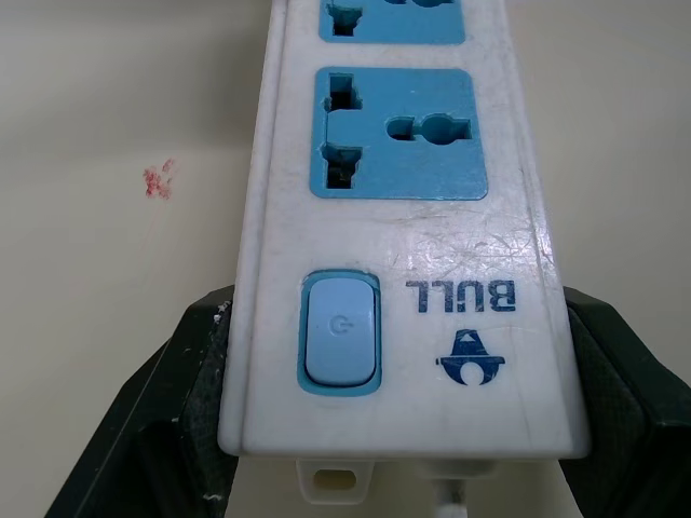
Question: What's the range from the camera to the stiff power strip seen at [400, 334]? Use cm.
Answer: About 7.0 centimeters.

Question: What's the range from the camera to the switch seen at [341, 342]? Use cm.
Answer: About 6.9 centimeters.

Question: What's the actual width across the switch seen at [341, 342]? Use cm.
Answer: About 1.1 centimeters.

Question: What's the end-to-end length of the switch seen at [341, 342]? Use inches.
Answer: About 0.7 inches.

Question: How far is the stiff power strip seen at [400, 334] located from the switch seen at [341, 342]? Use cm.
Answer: About 1.0 centimeters.

